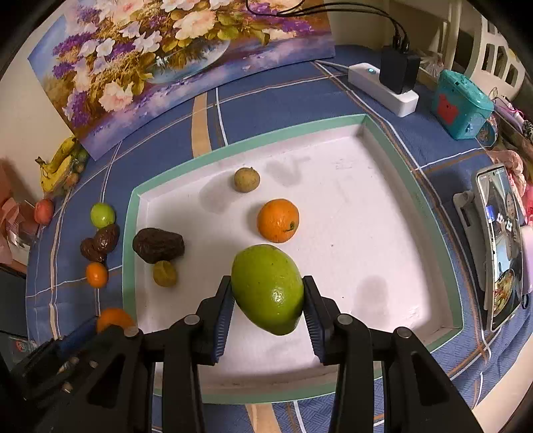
Input: Does the big green fruit at column 267, row 286 measure wider than 7 centimetres across? (yes/no)
Output: No.
Input: What distance separates the big green fruit at column 267, row 286 from the camera? Give it in centimeters. Just the number.
Output: 9.5
Input: Which one is more distant from the lens: the large dark fruit at column 154, row 245 or the small orange at column 278, row 218?
Output: large dark fruit
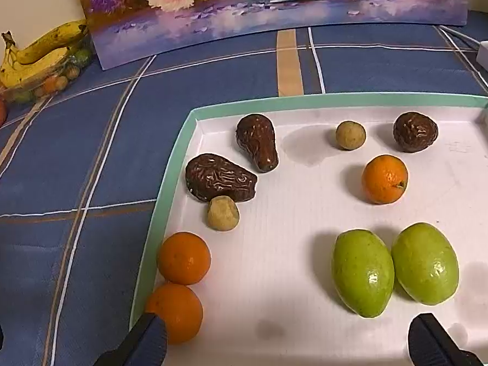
Input: Does the green fruit at column 361, row 258 measure wider than 7 centimetres across? (yes/no)
Output: No.
Input: What distance separates the green fruit at column 361, row 258 from the camera? Give it in centimeters. Just the number.
Output: 18.3
